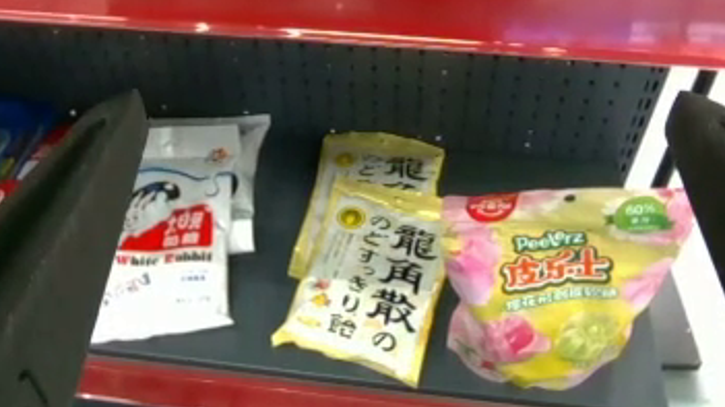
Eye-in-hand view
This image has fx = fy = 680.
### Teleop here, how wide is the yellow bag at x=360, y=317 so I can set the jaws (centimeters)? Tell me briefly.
The true width of the yellow bag at x=360, y=317 is 11.8 cm.

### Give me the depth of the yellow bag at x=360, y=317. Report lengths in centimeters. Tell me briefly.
The yellow bag at x=360, y=317 has a depth from the camera of 60.2 cm.

